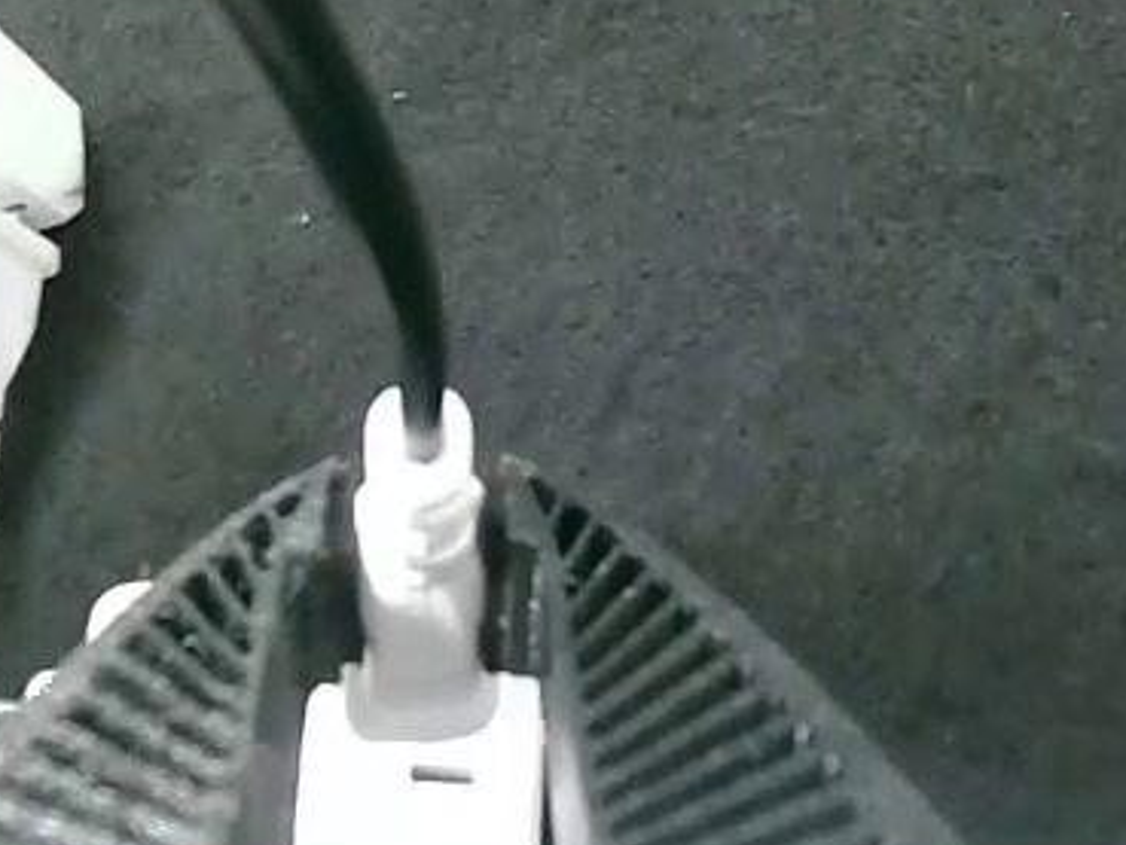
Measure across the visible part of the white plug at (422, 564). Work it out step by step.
Real span ~ 1.1 cm
Endpoints: (358, 564), (480, 564)
Apparent span = 480 - 358 = 122 px
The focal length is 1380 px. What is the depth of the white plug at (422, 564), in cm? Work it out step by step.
Distance from the camera = focal length * real span / apparent span = 1380 * 1.1 / 122 = 12.4 cm
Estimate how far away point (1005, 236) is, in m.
0.17
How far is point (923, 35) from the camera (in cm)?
18.9
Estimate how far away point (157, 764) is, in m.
0.09
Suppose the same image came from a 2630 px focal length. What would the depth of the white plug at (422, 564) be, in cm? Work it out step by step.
Distance from the camera = focal length * real span / apparent span = 2630 * 1.1 / 122 = 23.7 cm
